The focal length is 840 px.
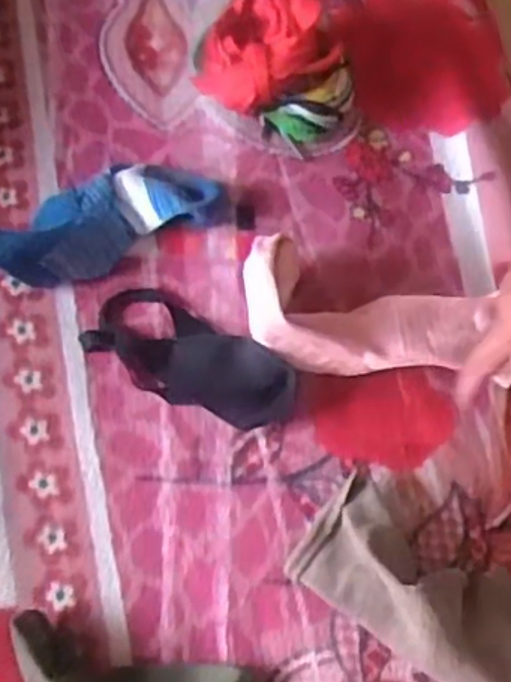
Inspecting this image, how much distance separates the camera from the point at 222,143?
24.83 inches

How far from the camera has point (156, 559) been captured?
53.6cm

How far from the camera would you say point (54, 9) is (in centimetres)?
69.1

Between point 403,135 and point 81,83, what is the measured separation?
0.252 m

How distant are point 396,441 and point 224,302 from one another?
0.503 ft

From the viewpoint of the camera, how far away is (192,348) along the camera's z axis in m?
0.558

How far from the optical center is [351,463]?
54.5cm

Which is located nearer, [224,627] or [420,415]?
[224,627]

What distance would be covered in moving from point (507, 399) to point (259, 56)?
0.294 m

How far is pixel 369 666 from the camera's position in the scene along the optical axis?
501mm

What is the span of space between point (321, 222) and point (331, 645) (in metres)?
0.285

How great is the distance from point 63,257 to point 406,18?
1.132ft

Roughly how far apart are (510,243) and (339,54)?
0.184m

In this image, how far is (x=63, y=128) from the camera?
25.45 inches

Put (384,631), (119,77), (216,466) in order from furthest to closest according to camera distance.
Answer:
1. (119,77)
2. (216,466)
3. (384,631)

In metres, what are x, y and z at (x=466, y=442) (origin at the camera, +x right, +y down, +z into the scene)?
(0.142, 0.069, 0.556)

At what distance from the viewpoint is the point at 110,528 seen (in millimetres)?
547

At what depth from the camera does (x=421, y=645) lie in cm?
47.6

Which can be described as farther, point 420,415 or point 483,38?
point 483,38

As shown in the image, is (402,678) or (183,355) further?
(183,355)

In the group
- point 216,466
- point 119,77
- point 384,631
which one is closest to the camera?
point 384,631

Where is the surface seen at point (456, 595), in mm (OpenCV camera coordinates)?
(118, 150, 486)

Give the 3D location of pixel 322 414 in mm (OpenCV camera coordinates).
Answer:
(45, 49, 559)
